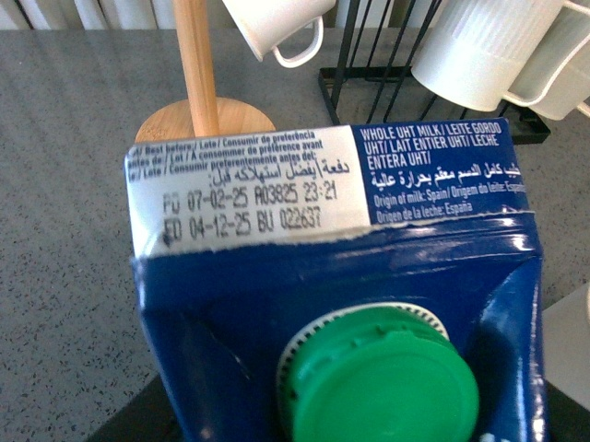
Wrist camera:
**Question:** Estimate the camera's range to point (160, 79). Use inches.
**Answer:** about 16.0 inches

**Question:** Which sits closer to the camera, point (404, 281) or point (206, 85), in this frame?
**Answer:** point (404, 281)

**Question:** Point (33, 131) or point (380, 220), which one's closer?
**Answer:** point (380, 220)

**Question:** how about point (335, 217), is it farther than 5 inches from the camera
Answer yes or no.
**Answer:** no

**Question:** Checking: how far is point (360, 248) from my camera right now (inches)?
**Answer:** about 2.4 inches

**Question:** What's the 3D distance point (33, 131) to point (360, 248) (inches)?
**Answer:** about 15.2 inches

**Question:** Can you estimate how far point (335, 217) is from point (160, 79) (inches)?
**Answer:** about 16.1 inches

